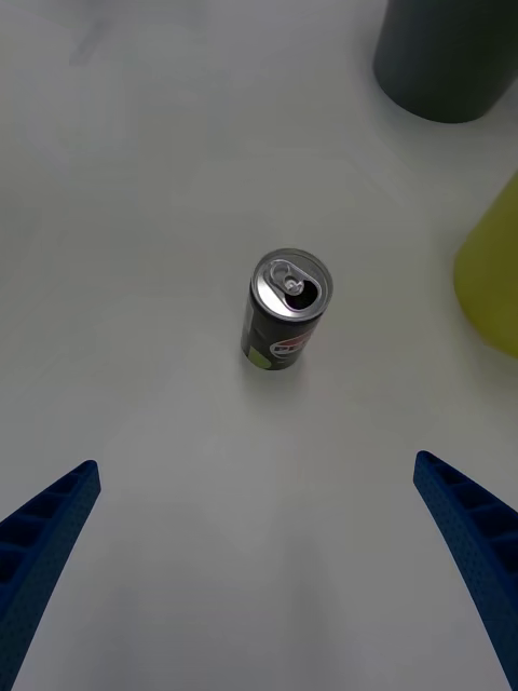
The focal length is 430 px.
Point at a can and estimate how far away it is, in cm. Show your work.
Position in the image: (285, 298)
Opposite edges: (249, 292), (316, 326)
Apparent size = sqrt((316 - 249)^2 + (326 - 292)^2) = 75 px
True size: about 4.7 cm
Depth = focal length * true size / apparent size = 430 * 4.7 / 75 = 26.9 cm
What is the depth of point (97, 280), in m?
0.35
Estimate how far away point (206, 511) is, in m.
0.30
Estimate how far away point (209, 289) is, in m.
0.36
